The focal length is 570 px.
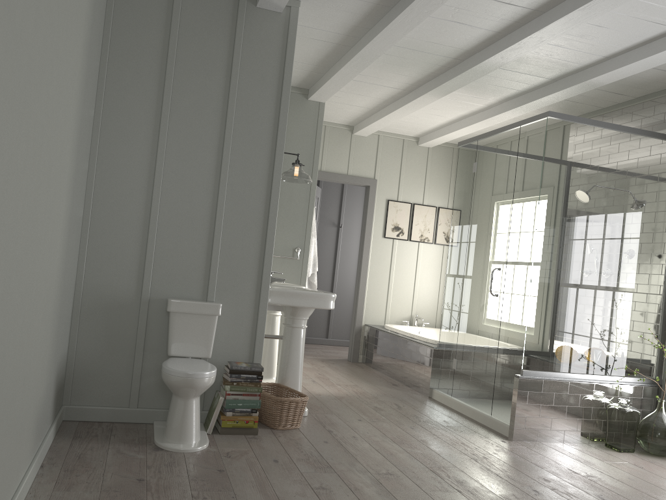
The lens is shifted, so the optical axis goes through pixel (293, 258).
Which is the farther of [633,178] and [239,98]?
[633,178]

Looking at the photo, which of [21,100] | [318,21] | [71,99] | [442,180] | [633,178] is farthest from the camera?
[442,180]

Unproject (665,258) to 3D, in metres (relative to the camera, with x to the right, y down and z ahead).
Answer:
(2.85, 0.00, 4.40)

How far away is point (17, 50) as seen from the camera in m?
1.52

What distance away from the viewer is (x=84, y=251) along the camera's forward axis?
344 centimetres

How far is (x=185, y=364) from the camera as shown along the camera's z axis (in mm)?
3297

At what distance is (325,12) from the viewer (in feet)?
12.7

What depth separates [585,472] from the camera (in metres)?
3.50

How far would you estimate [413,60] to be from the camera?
14.9ft

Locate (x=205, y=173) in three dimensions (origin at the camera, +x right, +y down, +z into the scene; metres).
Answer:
(-0.55, -0.54, 3.62)

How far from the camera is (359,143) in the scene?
683 centimetres

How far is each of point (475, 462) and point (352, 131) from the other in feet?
14.2

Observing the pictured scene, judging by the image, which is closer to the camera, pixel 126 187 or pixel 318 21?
pixel 126 187

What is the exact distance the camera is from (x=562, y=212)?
417 cm

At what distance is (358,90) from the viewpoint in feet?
17.9

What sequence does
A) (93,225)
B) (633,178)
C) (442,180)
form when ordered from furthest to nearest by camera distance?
(442,180), (633,178), (93,225)

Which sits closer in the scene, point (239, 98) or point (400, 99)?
point (239, 98)

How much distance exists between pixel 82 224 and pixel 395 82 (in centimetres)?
306

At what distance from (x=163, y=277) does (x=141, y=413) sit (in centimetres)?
84

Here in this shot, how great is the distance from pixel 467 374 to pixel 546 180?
169 centimetres

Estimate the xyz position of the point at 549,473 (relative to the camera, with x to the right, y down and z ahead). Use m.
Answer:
(1.52, 1.27, 3.41)

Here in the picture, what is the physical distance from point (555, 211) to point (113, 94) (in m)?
3.13

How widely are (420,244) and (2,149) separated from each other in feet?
19.7
